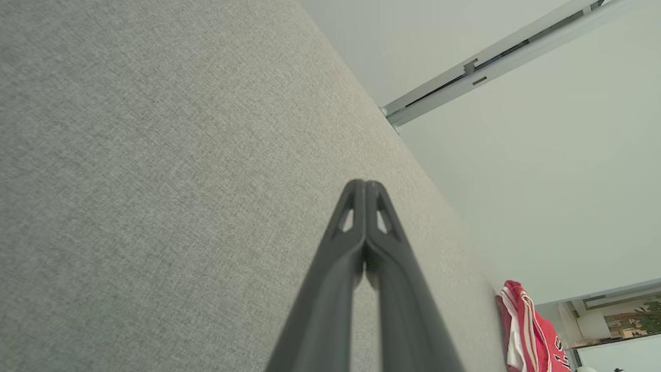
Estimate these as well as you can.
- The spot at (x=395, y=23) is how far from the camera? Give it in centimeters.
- 72.2 cm
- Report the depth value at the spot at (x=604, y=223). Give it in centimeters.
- 95.3 cm
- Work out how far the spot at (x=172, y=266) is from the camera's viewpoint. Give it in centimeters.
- 17.1 cm
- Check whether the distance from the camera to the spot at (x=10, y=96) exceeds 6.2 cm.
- yes
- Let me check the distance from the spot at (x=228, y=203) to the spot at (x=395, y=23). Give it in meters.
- 0.678 m
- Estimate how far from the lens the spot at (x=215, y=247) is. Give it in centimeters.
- 19.1 cm
